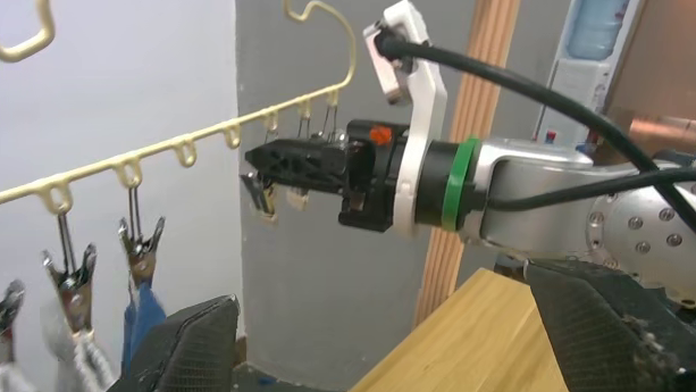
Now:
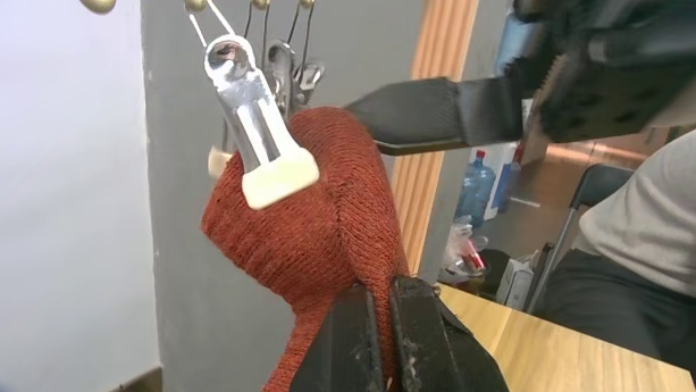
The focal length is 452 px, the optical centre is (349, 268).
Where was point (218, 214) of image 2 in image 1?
moved
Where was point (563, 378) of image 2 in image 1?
hidden
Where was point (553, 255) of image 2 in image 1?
hidden
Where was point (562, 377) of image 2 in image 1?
hidden
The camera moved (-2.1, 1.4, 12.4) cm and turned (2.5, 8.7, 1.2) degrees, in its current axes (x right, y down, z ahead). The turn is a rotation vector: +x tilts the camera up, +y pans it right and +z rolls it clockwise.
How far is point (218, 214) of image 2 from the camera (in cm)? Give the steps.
In image 1: it moved, so can't triangulate
Depth by eye ≈ 11.7 cm
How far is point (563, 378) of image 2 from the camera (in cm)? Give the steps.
In image 1: hidden, so can't triangulate
Depth by eye ≈ 41.0 cm
